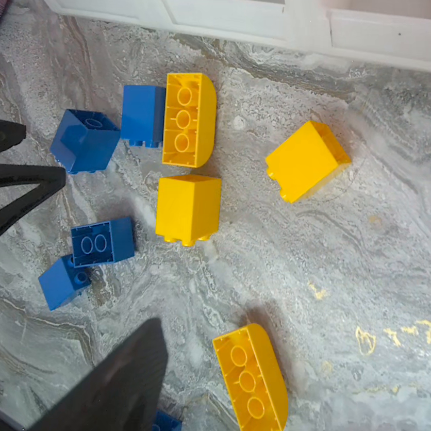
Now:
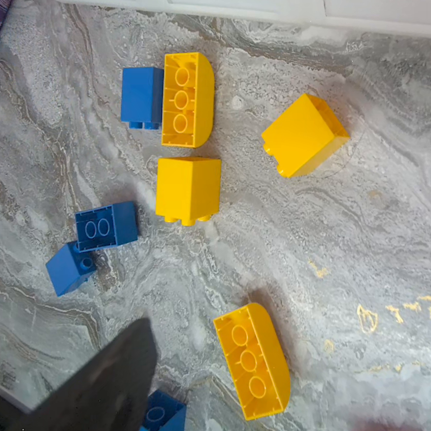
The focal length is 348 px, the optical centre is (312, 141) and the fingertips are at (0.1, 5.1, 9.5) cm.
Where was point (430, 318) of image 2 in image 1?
[427, 342]
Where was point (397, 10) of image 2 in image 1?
[402, 46]
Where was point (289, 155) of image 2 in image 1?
[293, 181]
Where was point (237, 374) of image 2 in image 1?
[235, 394]
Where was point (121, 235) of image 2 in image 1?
[118, 252]
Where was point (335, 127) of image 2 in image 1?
[338, 154]
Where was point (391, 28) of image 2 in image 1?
[395, 62]
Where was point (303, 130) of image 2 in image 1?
[307, 157]
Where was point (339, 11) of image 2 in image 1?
[345, 43]
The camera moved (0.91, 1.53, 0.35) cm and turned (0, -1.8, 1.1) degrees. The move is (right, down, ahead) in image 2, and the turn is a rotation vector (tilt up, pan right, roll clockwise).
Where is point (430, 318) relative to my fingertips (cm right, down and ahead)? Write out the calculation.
Match in image 1: (427, 342)
Lens distortion: small, but non-square pixels can throw off triangulation
Estimated depth ≈ 21.0 cm
Right of the camera ≈ 7.1 cm
Down from the camera ≈ 10.0 cm
From the fingertips = (right, down, depth) - fingertips = (7.1, 10.0, 21.0) - (0.1, 5.1, 9.5) = (7.0, 4.9, 11.5) cm
Is that point where the fingertips would close? no
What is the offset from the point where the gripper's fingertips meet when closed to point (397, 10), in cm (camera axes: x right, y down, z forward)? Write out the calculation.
Match in image 1: (402, 46)
Lens distortion: small
Without the rotation = (402, 46) rotated by (0, 1.8, -1.1) degrees = (412, 43)
Parallax in y = 43 - 10 = 33 px
Pixels from centre = 43 - 141 = -98 px
Depth = (focal length × move down - pixels from centre × move ahead) / parallax = (348 × 1.53 - (-98) × 0.35) / 33 = (532.44 - (-34.3)) / 33 = 566.74 / 33 = 17.2 cm
Right of the camera ≈ 4.2 cm
Down from the camera ≈ -6.0 cm
From the fingertips = (right, down, depth) - fingertips = (4.2, -6.0, 17.2) - (0.1, 5.1, 9.5) = (4.1, -11.1, 7.7) cm
Is that point where the fingertips would close? no
